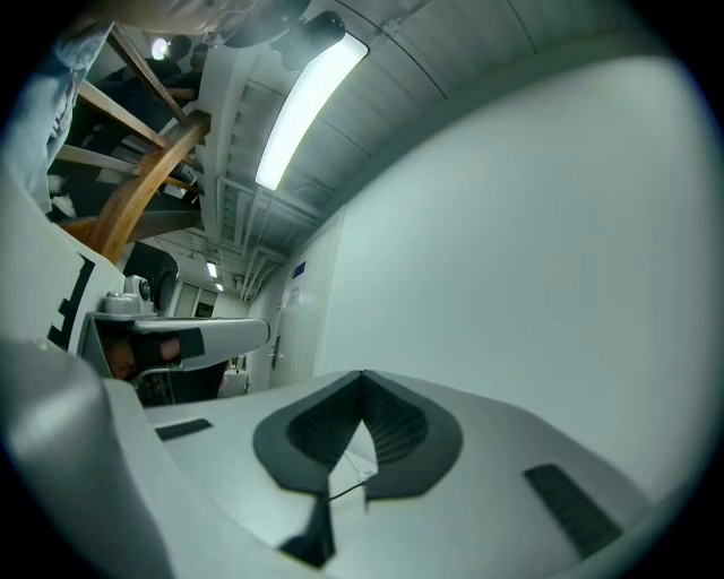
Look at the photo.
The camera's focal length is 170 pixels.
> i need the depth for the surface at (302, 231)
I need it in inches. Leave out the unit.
66.1
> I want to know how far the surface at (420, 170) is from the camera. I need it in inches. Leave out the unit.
24.6
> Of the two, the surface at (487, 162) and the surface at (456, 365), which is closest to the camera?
surface at (456, 365)
